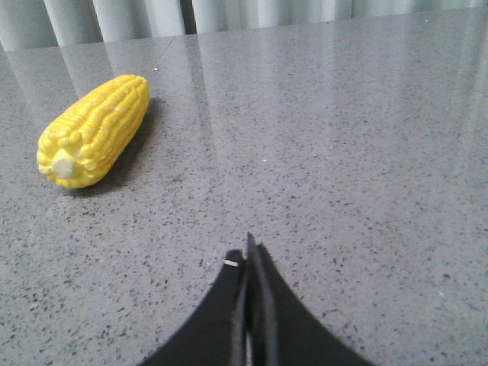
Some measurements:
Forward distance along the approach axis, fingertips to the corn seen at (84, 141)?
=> 141 millimetres
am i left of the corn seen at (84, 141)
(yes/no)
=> No
